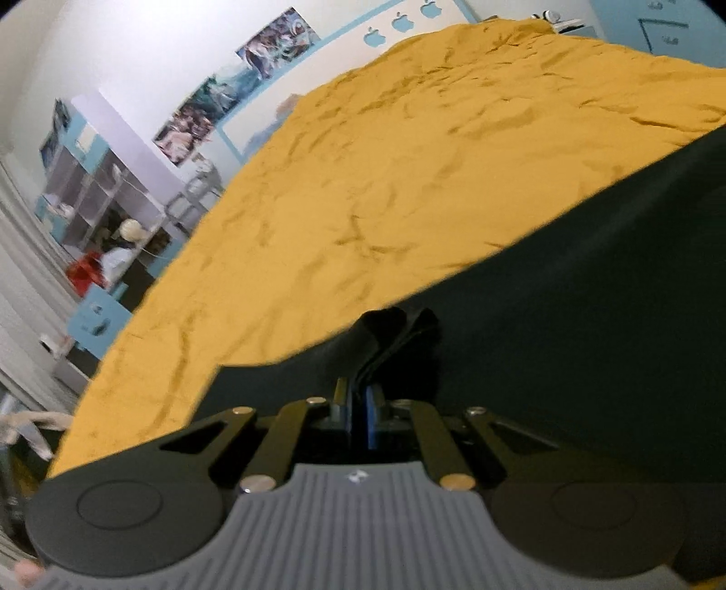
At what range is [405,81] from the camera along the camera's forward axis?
0.949 m

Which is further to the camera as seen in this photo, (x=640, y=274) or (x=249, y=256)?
(x=249, y=256)

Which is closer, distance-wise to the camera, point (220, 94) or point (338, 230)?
point (338, 230)

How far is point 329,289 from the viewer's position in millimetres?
329

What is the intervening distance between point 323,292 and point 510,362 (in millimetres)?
225

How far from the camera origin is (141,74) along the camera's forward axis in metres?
1.418

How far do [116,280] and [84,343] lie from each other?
21.03 inches

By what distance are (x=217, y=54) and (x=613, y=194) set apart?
2.049 metres

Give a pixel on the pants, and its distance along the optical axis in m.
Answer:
(566, 317), 0.134 m

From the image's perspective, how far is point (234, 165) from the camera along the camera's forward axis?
1862mm

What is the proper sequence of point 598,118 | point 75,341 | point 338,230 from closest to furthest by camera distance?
point 598,118, point 338,230, point 75,341

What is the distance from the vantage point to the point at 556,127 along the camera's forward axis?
27.8cm

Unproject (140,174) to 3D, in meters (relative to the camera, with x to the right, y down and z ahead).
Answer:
(-1.347, -0.813, 1.682)

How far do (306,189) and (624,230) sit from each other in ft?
2.220

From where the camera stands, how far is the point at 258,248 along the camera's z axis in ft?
1.993

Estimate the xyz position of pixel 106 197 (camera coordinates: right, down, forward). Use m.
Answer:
(-1.777, -0.764, 1.832)

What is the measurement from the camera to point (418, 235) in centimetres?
29.8

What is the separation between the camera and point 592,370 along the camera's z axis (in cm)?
11.4
